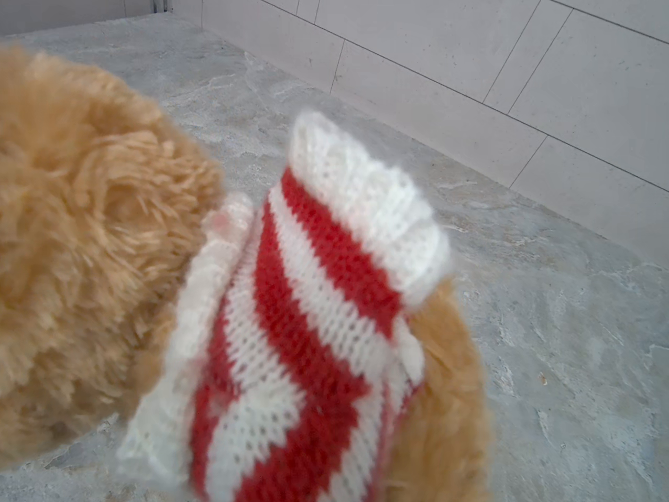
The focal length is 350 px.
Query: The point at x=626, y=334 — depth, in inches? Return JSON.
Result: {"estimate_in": 16.1}
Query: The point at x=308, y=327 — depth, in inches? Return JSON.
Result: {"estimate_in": 2.4}
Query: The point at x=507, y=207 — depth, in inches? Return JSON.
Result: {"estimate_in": 20.6}
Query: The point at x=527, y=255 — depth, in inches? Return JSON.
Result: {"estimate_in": 18.0}
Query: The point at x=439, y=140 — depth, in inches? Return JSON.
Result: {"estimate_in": 24.0}
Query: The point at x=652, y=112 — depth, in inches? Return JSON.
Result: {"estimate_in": 19.3}
